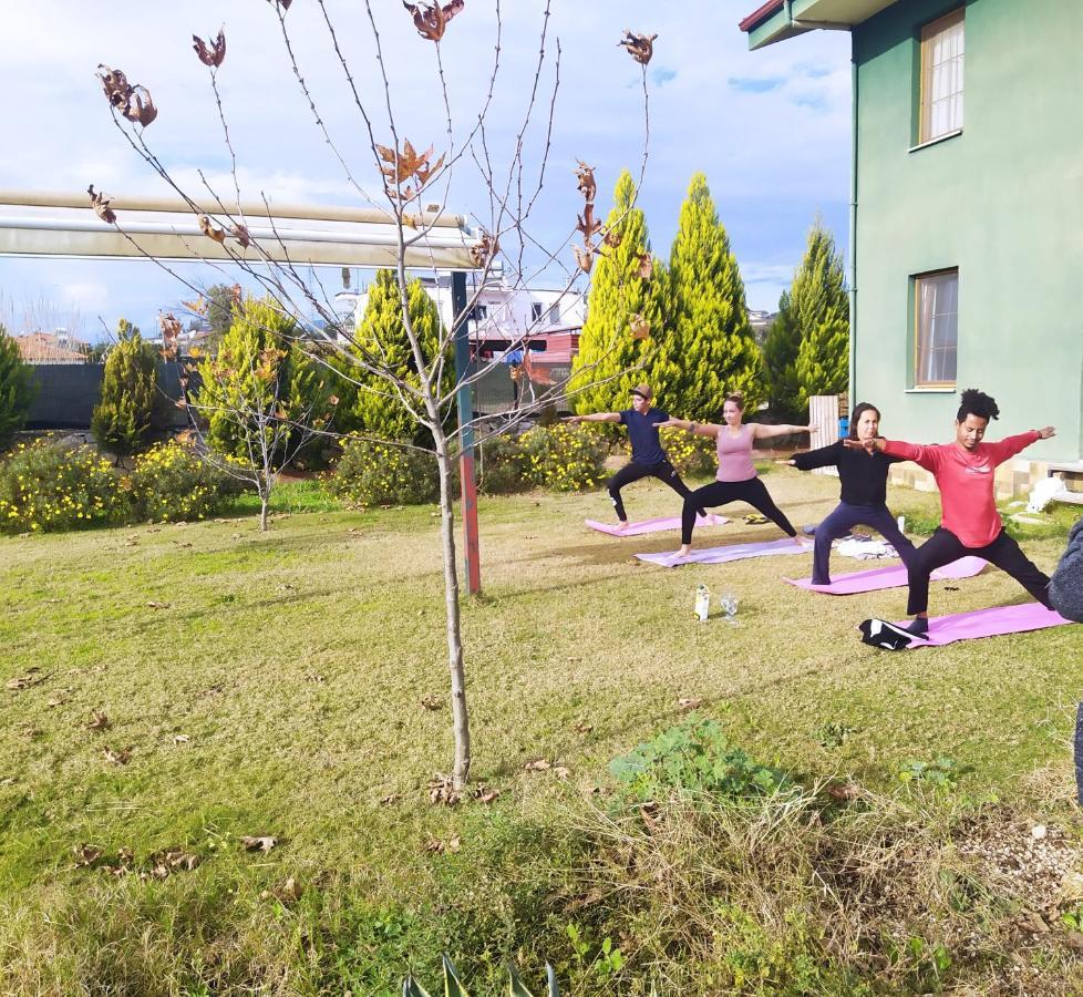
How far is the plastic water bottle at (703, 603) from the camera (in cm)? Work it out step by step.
Opposite edges: (703, 585), (701, 621)
Physical size: about 29.2 cm
Size in pixels = sqrt((703 - 701)^2 + (621 - 585)^2) = 36 px
Focal length: about 880 px
Distance = focal length * physical size / size in pixels = 880 * 29.2 / 36 = 713.8 cm
